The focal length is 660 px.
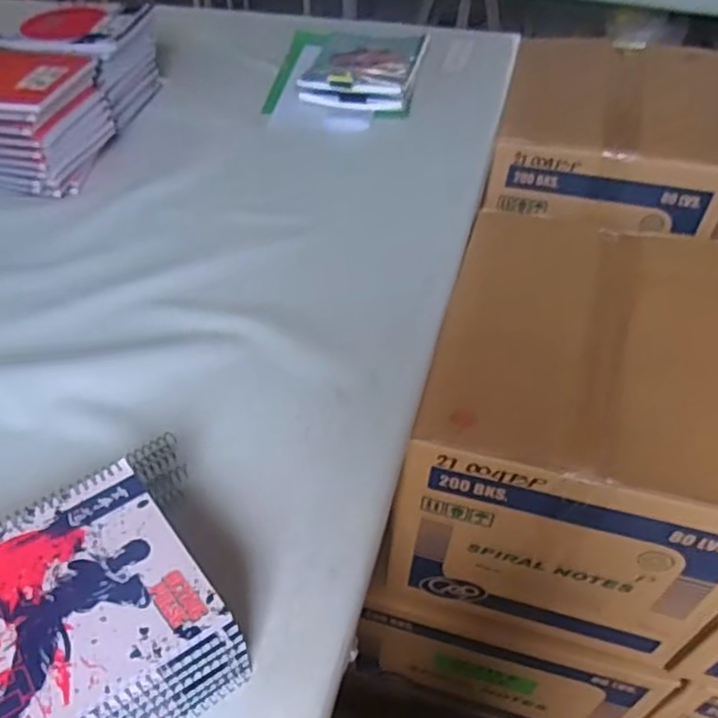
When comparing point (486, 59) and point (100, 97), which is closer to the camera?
point (100, 97)

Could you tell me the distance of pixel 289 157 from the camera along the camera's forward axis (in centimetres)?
92.0

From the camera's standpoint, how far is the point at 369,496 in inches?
19.76

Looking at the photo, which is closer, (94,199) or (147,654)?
(147,654)

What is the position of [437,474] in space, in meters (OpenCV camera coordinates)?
(0.073, 0.113, 0.632)

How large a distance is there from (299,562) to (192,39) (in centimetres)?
105.4

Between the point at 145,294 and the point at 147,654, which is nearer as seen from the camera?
the point at 147,654

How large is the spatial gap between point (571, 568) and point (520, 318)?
271 millimetres

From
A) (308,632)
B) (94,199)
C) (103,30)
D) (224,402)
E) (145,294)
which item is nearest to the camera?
(308,632)

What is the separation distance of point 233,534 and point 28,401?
24.1 centimetres

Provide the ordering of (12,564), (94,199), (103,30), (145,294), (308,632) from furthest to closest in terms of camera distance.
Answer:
1. (103,30)
2. (94,199)
3. (145,294)
4. (308,632)
5. (12,564)

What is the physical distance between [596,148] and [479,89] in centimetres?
19.0

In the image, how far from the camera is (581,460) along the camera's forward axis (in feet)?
1.98

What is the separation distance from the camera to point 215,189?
85.9 centimetres

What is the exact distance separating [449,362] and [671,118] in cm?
67.7

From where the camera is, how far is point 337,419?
0.57m

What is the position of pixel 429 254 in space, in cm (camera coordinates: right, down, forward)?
(6.8, -9.9, 70.4)

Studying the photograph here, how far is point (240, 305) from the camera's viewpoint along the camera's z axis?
66.9 centimetres

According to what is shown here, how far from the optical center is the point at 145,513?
0.41 meters

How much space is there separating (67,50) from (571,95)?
2.563 feet

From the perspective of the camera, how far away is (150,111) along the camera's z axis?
3.303 ft

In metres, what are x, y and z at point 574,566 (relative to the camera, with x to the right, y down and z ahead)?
(0.218, 0.215, 0.671)

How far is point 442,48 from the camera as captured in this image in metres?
1.17
